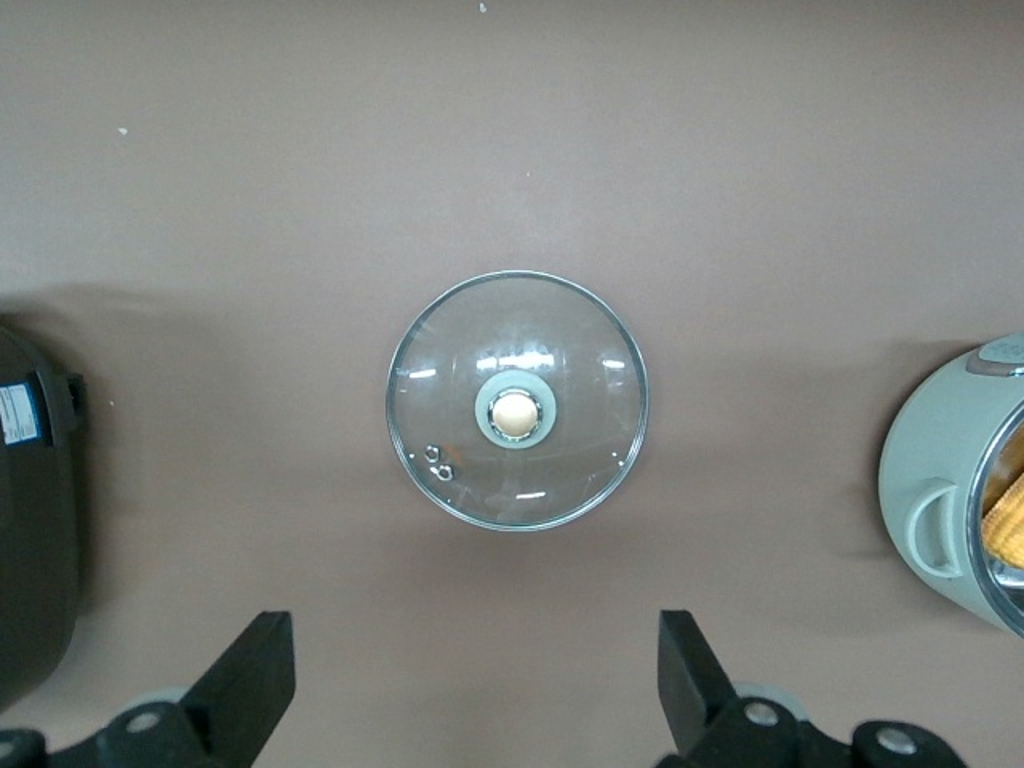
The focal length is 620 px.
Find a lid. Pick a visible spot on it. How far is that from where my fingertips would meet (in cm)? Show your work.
Where the fingertips would meet: pixel (478, 625), depth ≈ 16.4 cm
Lid: pixel (517, 383), depth ≈ 53.2 cm
Ahead = object depth − fingertip depth = 53.2 − 16.4 = 36.8 cm
Right of the fingertips ≈ 1.1 cm
Down from the fingertips ≈ -6.9 cm
Total distance = √(ahead² + right² + down²) = √(36.8² + 1.1² + (-6.9)²) = 37.5 cm
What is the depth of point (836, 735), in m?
0.600
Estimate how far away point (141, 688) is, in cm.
60.3
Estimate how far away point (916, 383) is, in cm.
56.3
